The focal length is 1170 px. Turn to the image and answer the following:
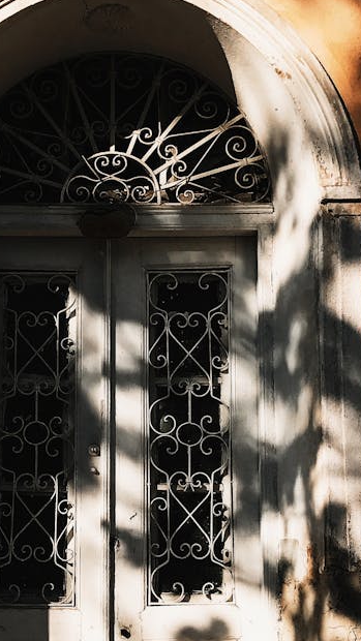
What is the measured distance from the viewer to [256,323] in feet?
17.3

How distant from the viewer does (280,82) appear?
190 inches

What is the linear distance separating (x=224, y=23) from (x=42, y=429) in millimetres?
1919

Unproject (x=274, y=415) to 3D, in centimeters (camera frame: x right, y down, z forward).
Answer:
(41, 42, 517)

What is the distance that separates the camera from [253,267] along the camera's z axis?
5.34m

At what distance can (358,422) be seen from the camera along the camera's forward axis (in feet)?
15.0

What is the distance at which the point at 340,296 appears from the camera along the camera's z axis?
4.65 metres

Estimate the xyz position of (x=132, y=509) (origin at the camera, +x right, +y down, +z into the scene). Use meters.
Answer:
(-0.21, 0.83, 5.14)

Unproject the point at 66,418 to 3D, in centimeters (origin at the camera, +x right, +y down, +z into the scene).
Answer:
(-51, 44, 523)

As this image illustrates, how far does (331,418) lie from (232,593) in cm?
103

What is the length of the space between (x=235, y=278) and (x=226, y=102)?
0.80 m

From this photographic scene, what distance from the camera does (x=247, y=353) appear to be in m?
5.24

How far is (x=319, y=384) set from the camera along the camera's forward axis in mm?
4634

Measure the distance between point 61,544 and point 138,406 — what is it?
0.70 m

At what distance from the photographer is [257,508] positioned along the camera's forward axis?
514cm

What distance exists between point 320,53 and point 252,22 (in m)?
0.30

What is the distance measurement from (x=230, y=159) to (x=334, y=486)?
5.38 feet

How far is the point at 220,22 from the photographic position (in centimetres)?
485
